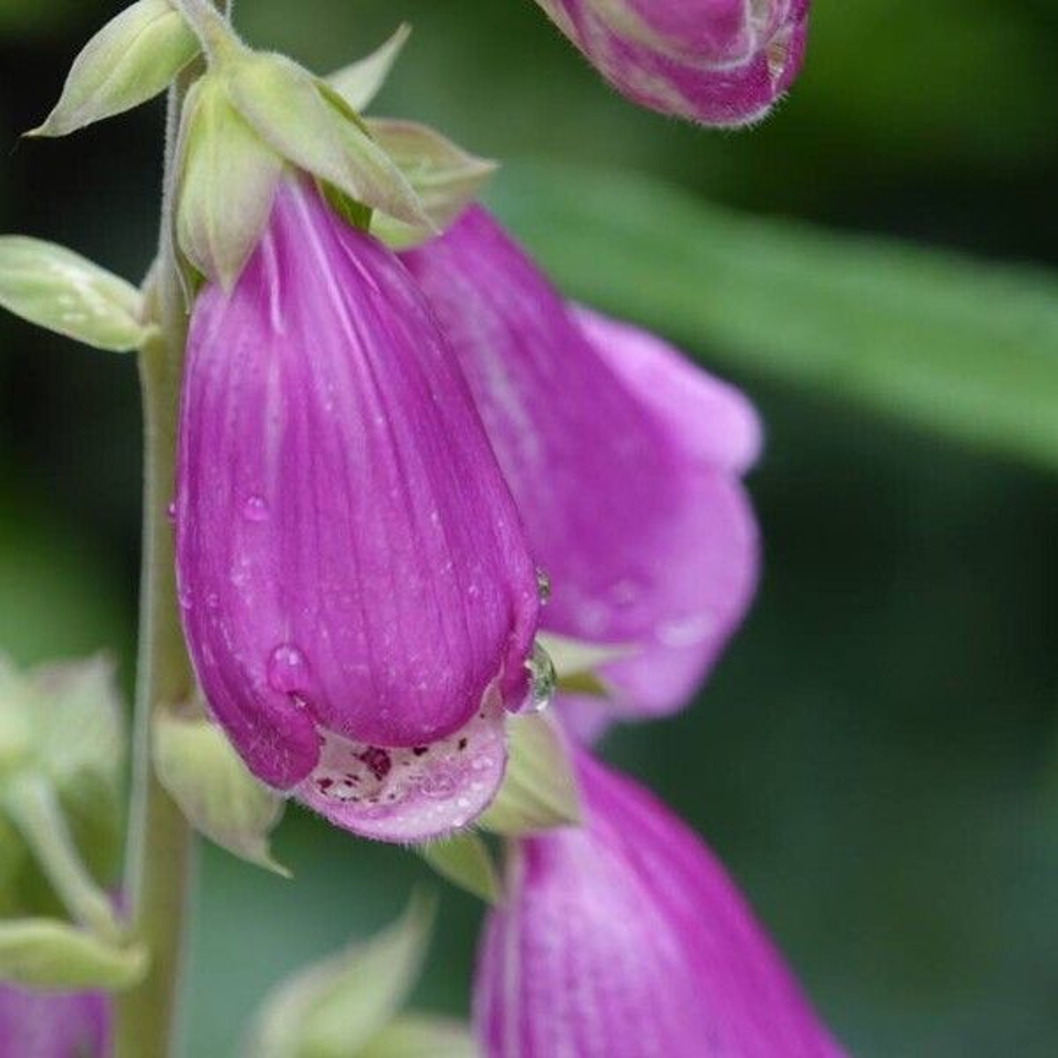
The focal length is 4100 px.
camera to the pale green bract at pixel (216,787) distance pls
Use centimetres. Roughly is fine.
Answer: About 30 centimetres from the camera.
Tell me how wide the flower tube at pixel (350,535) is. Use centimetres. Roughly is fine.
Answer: About 2 centimetres.
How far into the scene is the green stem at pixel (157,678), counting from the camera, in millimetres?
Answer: Around 308 millimetres.
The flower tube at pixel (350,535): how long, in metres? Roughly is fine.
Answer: About 0.04 metres, I think.
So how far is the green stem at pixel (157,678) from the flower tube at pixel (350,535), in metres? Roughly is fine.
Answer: Close to 0.04 metres.
